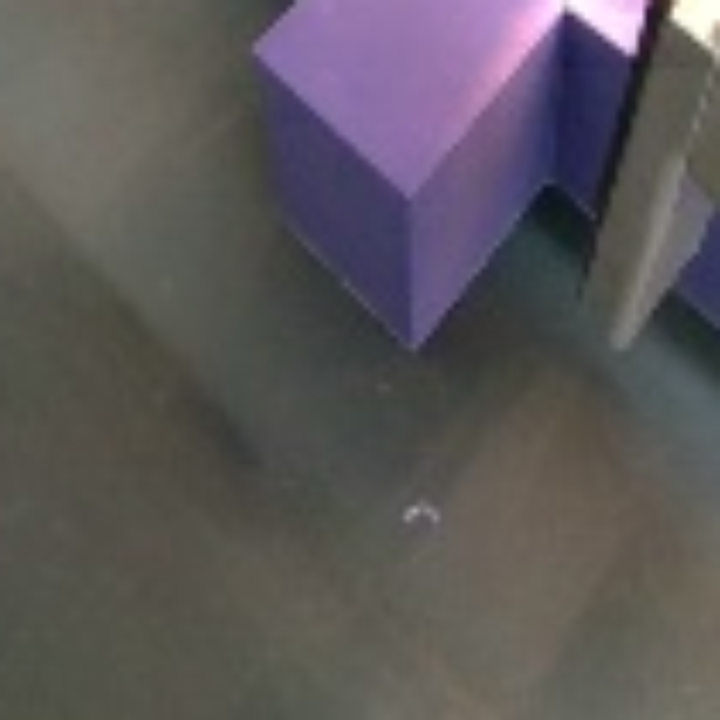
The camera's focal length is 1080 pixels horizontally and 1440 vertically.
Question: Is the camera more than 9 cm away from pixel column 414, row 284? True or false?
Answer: true

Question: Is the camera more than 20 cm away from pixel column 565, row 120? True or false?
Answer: false

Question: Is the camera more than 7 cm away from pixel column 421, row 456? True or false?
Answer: true

